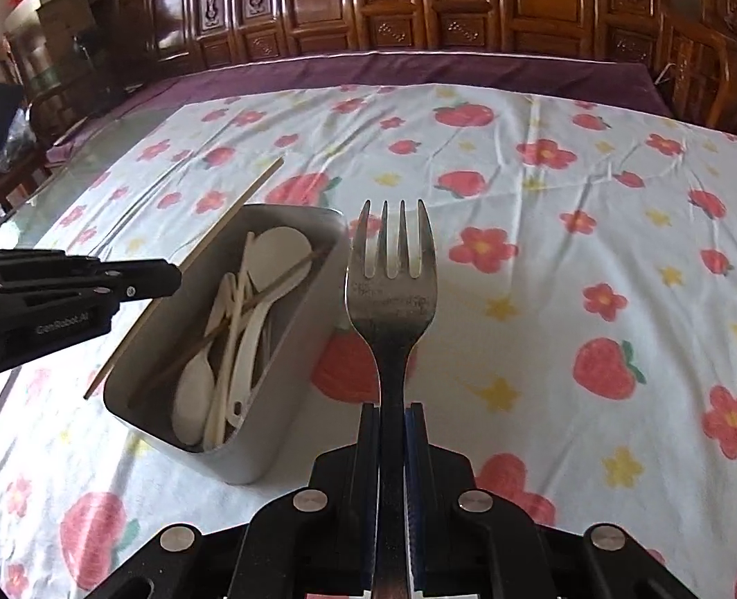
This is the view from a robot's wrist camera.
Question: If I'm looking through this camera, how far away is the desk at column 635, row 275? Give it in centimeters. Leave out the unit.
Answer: 30.3

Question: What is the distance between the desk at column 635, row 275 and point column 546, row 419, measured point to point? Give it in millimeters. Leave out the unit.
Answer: 157

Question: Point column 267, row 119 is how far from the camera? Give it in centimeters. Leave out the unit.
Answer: 61.6

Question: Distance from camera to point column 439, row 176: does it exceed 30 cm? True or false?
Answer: True

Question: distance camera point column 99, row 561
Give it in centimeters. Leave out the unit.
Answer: 21.6

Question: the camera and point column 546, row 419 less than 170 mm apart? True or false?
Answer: False

